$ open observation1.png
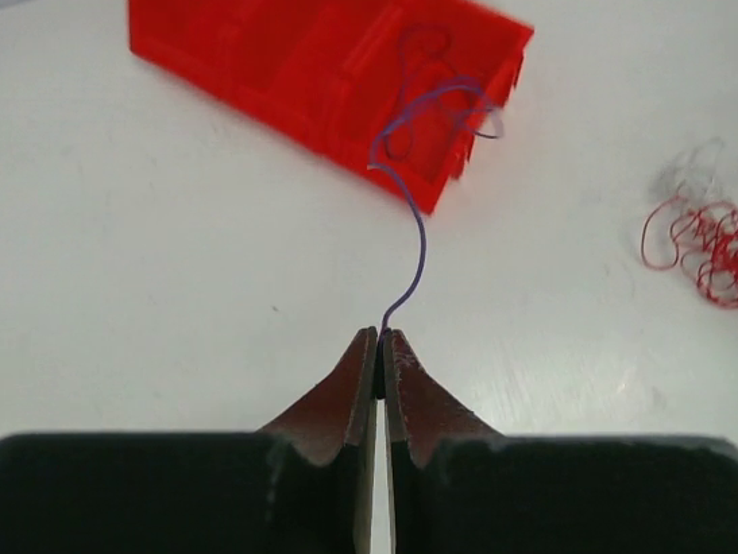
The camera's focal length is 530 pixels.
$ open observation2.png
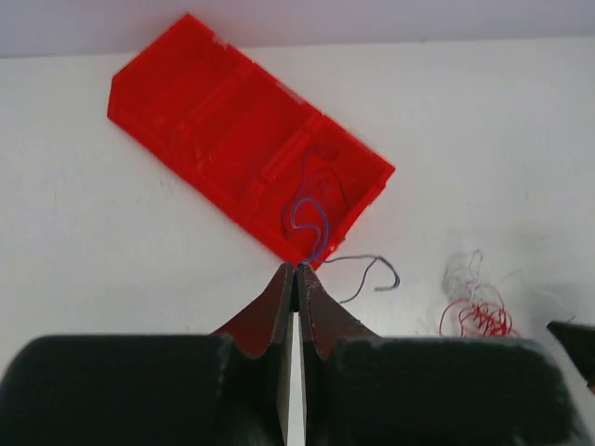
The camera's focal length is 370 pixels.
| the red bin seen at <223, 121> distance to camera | 0.507 metres. |
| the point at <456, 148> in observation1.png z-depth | 0.435 metres. |
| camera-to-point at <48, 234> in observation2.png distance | 0.491 metres. |
